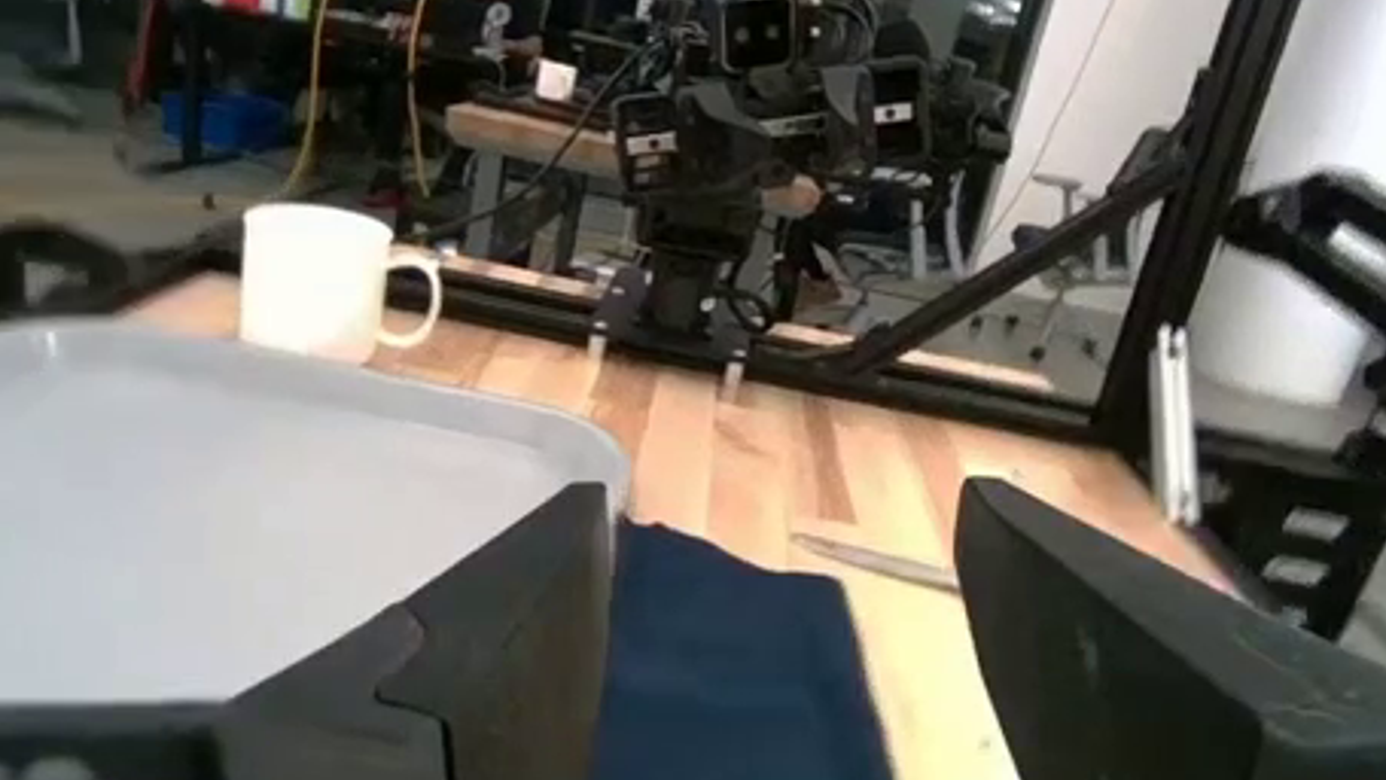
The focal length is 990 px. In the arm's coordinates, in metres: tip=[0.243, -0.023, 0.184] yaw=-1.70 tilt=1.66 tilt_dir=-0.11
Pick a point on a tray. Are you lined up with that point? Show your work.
Tray: pixel (83, 513)
Spot straight below the gripper: below the picture
Error right in the picture: about -0.248 m
Error up in the picture: about 0.284 m
Picture right, in the arm's axes = (cos(yaw), sin(yaw)) = (cos(-1.70), sin(-1.70)) = (-0.129, -0.992)
Picture up, in the arm's axes = (-sin(yaw), cos(yaw)) = (0.992, -0.129)
Move = error right * picture right + error up * picture up = -0.248 * (-0.129, -0.992) + 0.284 * (0.992, -0.129) = (0.314, 0.209) m
Target = tip + move = (0.243, -0.023) + (0.314, 0.209) = (0.557, 0.186) m
Length of the move = sqrt(0.314^2 + 0.209^2) = 0.377 m
Lined up (within 0.02 m)? 0.377 >= 0.02, so no
